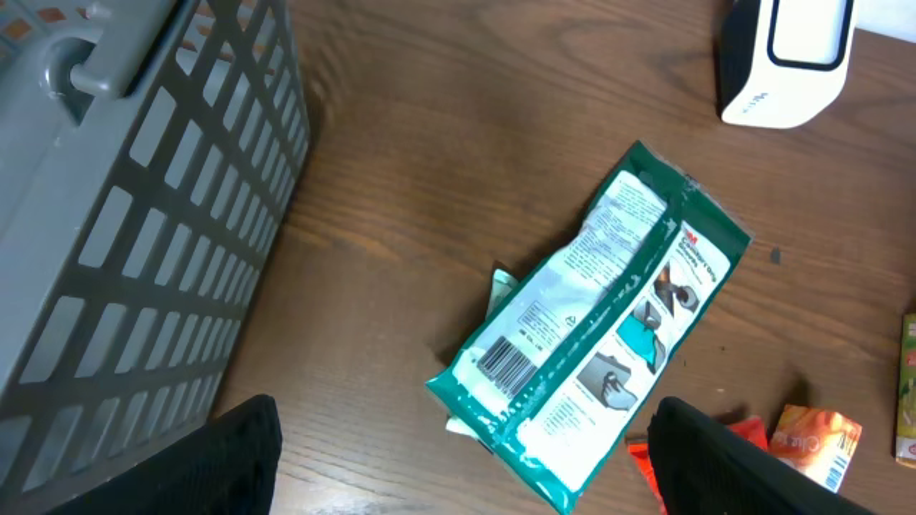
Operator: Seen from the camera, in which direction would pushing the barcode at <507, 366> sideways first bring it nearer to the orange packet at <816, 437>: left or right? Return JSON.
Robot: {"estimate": "right"}
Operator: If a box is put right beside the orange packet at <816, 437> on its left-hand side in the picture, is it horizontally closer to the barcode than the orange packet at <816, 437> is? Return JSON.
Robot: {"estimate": "yes"}
